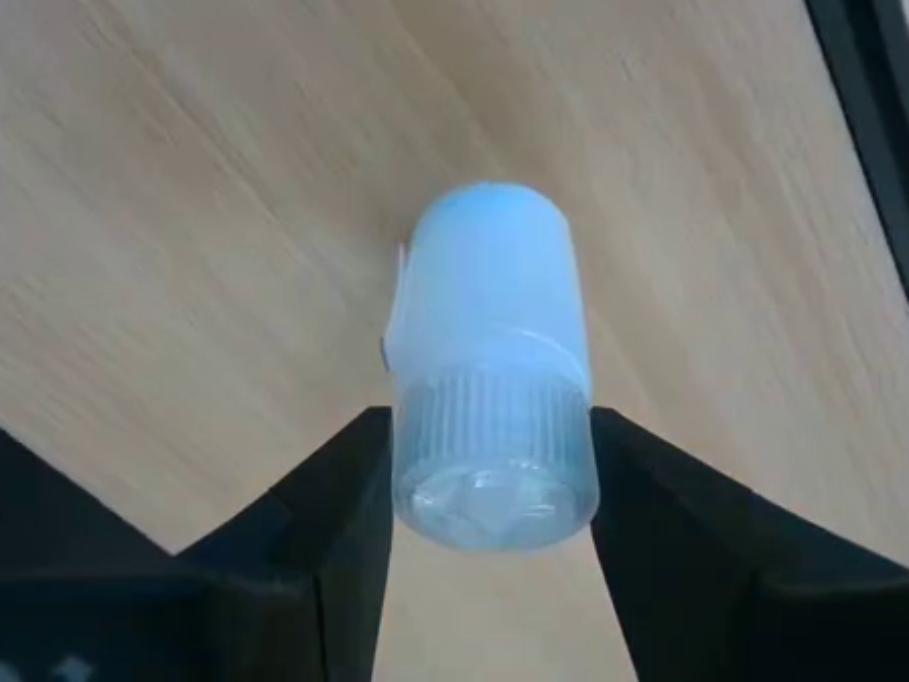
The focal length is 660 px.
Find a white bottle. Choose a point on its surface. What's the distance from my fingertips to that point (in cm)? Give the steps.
Where the fingertips would meet: pixel (490, 438), depth ≈ 11.0 cm
White bottle: pixel (485, 339), depth ≈ 10.2 cm
Ahead = object depth − fingertip depth = 10.2 − 11.0 = -0.8 cm
Right of the fingertips ≈ -0.1 cm
Down from the fingertips ≈ -1.6 cm
Total distance = √(ahead² + right² + down²) = √((-0.8)² + (-0.1)² + (-1.6)²) = 1.8 cm
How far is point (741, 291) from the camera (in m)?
0.154
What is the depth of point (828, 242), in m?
0.149
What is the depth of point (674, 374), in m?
0.164
